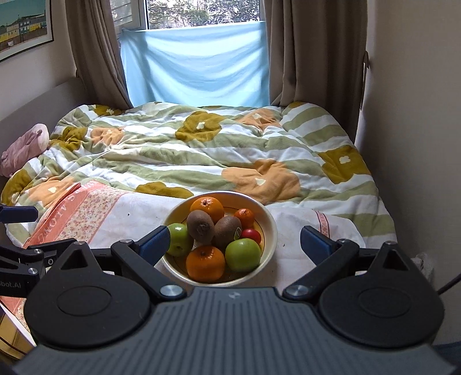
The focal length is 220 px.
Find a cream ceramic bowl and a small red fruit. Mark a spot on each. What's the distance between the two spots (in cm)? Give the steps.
Cream ceramic bowl: at (269, 228), depth ≈ 34.8 cm
Small red fruit: at (251, 234), depth ≈ 33.5 cm
Gap in the image plane ≈ 3.2 cm
Depth gap = 34.8 − 33.5 = 1.3 cm
Straight-line distance = √(gap in the image plane² + depth gap²) = √(3.2² + 1.3²) = 3.5 cm
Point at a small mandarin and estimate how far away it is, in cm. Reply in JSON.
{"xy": [244, 217], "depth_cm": 36.1}
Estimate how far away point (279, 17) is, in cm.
90.1
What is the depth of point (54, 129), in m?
1.036
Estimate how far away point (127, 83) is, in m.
1.499
